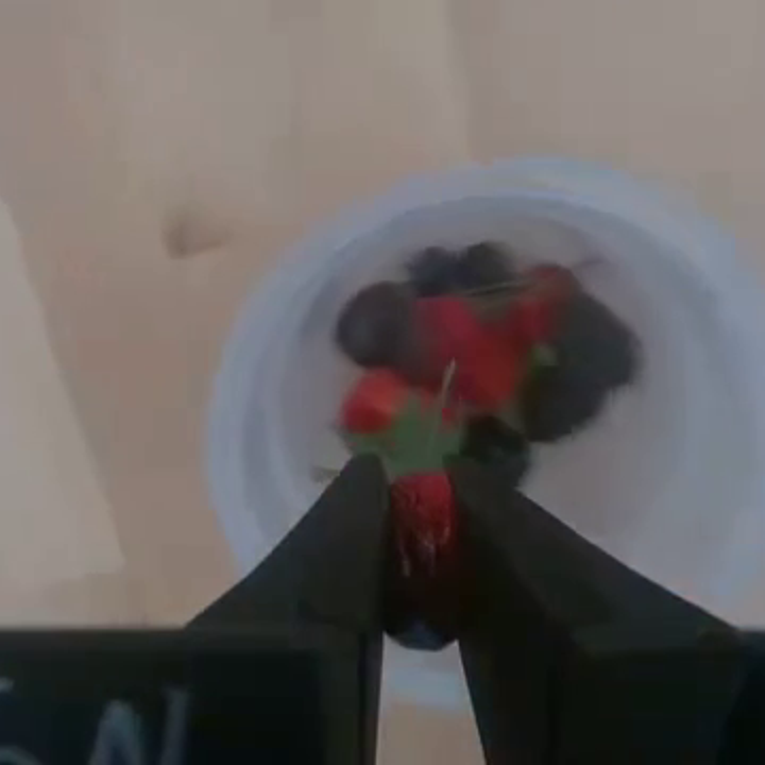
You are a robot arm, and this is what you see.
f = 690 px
depth of the dark fruit at column 372, row 332
No need to be exact. Tell me briefly. Answer: About 204 mm.
The dark fruit at column 372, row 332 width? No need to be exact. Tell me briefly. Answer: Probably around 21 mm.
